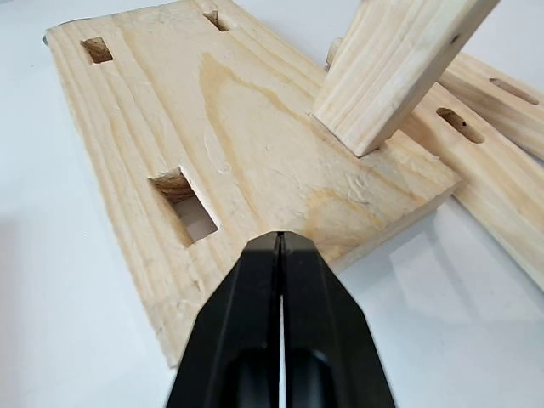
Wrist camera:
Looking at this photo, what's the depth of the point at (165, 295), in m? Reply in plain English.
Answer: Along the camera's viewing axis, the point at (165, 295) is 0.098 metres out.
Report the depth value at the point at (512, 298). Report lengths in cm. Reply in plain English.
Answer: The camera sees the point at (512, 298) at a depth of 12.7 centimetres.
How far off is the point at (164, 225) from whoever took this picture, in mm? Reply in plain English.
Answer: In this image, the depth of the point at (164, 225) is roughly 113 millimetres.
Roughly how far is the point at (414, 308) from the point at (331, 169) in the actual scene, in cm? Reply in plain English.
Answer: As the crow flies, the point at (414, 308) to the point at (331, 169) is 7.8 centimetres.
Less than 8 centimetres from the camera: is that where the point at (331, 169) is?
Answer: No.
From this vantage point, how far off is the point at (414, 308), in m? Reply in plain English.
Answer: The range from the camera to the point at (414, 308) is 0.124 metres.
